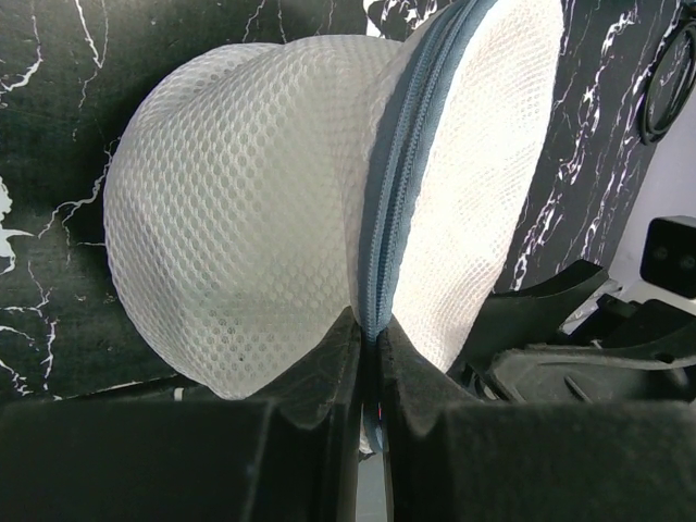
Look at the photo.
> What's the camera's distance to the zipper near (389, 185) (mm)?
Around 109 mm.
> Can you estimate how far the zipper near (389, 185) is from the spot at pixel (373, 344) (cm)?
4.0 cm or so.
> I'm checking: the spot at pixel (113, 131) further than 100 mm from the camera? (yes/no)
Yes
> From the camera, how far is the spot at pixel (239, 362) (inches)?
The depth is 6.5 in.
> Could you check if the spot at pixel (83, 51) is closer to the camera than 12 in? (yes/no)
Yes
